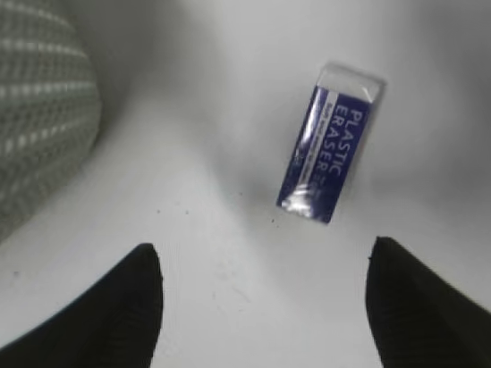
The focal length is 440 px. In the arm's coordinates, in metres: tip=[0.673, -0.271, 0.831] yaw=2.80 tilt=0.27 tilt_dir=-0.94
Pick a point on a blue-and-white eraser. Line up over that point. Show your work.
Blue-and-white eraser: at (345, 95)
Spot straight below the gripper: (286, 228)
Error right in the image ≈ 0.019 m
Error up in the image ≈ 0.047 m
Image right, in the arm's axes = (cos(yaw), sin(yaw)) = (cos(2.80), sin(2.80)) = (-0.942, 0.335)
Image up, in the arm's axes = (-sin(yaw), cos(yaw)) = (-0.335, -0.942)
Move = error right · image right + error up · image up = 0.019 · (-0.942, 0.335) + 0.047 · (-0.335, -0.942) = (-0.034, -0.038) m
New position = tip + move = (0.673, -0.271) + (-0.034, -0.038) = (0.639, -0.309) m
Distance to move = √((-0.034)² + (-0.038)²) = 0.051 m
Lined up already (within 0.02 m)? 0.051 ≥ 0.02, so no
